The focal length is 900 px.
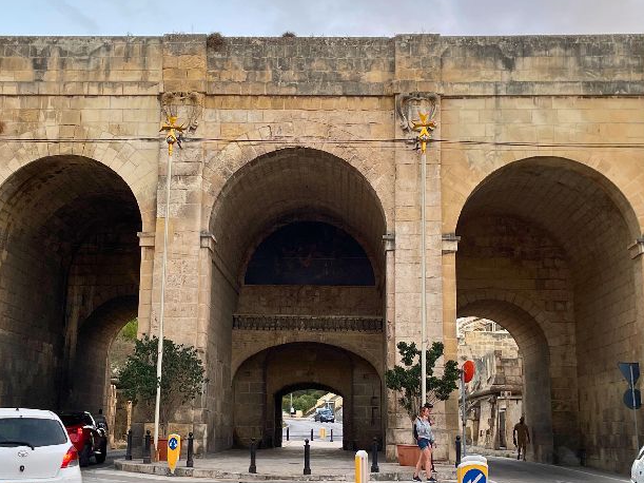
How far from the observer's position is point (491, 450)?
149 feet

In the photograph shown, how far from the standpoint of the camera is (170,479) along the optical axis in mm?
18263

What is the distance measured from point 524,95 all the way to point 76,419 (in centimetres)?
1418

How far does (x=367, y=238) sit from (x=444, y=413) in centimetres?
959

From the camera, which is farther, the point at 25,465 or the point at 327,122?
the point at 327,122

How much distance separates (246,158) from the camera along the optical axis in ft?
76.7

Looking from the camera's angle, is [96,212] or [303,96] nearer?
[303,96]

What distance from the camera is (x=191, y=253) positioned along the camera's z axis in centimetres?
2271

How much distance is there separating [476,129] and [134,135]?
350 inches

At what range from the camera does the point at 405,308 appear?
22372 mm

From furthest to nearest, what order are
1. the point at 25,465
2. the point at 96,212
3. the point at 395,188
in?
the point at 96,212
the point at 395,188
the point at 25,465

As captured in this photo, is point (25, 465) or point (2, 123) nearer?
point (25, 465)

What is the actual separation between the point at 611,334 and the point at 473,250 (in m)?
6.24

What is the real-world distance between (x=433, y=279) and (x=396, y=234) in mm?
1474

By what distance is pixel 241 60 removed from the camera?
23780 millimetres

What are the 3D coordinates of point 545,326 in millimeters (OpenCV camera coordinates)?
(7380, 2811, 30166)

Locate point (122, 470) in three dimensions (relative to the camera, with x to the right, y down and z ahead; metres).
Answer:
(-4.55, 5.23, 20.24)

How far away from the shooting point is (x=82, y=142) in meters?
23.3

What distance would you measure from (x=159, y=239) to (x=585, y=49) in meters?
12.0

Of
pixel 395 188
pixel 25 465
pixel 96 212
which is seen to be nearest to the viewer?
pixel 25 465

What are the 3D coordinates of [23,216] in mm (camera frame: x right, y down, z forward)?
(-8556, -713, 25313)

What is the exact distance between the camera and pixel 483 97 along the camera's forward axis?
23.5 metres

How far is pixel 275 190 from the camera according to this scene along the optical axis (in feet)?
89.2
